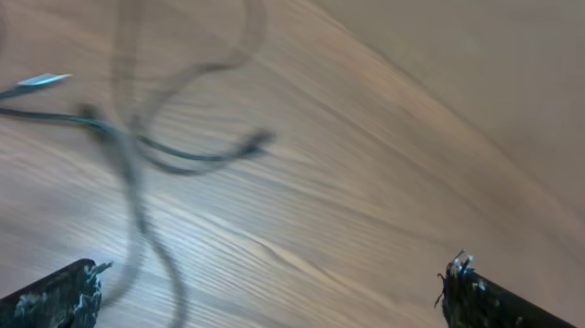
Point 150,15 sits 38.8 centimetres from the camera.
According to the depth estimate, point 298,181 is 44.0 centimetres from the camera.
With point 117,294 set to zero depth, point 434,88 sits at 34.6 centimetres.
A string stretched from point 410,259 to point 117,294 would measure 38.4 centimetres.
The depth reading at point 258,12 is 47.7 centimetres.
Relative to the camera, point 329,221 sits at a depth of 45.0 centimetres.
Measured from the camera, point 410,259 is 51.3 centimetres away.
